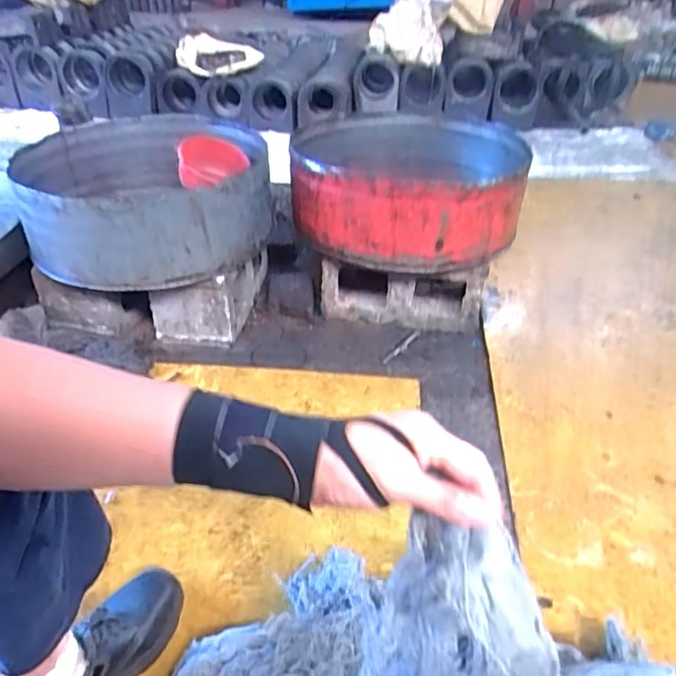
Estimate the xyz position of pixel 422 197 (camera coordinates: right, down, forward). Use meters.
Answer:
(0.166, -0.276, 1.148)

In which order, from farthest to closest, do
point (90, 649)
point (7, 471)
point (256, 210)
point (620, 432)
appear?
point (256, 210) → point (620, 432) → point (90, 649) → point (7, 471)

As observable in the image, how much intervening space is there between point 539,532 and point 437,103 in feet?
6.884

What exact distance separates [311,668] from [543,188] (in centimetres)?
190.0

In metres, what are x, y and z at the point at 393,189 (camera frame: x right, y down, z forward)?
(0.109, -0.291, 1.144)

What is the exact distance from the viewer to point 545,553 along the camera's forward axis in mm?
886

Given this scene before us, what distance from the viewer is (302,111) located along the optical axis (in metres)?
2.707

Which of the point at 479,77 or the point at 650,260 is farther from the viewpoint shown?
the point at 479,77

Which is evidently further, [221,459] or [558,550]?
[558,550]

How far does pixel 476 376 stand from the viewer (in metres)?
1.227

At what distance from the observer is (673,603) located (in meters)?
0.832

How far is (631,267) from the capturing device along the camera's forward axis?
1635mm

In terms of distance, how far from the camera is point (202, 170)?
1522 mm

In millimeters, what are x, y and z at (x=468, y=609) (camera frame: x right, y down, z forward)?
(74, 155, 329)

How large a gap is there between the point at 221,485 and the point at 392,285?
104.3 cm

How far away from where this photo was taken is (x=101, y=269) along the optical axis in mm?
1170

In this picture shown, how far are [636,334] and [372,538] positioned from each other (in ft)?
2.817

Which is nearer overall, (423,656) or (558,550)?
(423,656)

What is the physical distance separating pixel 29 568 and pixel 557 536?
74.8 cm

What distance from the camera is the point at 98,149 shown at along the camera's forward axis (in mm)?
1541

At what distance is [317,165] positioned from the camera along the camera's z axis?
1.216 metres

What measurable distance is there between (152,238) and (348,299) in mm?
481

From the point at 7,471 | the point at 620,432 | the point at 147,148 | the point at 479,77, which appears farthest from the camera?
the point at 479,77
